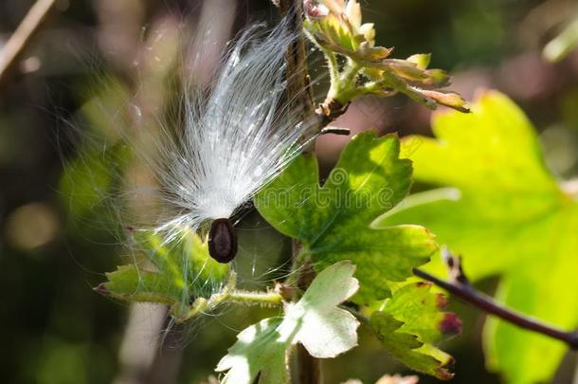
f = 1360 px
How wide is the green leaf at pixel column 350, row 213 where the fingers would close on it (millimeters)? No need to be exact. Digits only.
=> 25
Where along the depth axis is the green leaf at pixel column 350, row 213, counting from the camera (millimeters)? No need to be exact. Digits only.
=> 209
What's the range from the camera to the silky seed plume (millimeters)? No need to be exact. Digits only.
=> 214
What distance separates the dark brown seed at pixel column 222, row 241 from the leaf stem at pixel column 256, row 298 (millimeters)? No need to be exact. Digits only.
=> 12
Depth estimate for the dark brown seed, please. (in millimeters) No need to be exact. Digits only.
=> 194
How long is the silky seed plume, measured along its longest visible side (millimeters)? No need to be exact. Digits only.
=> 38
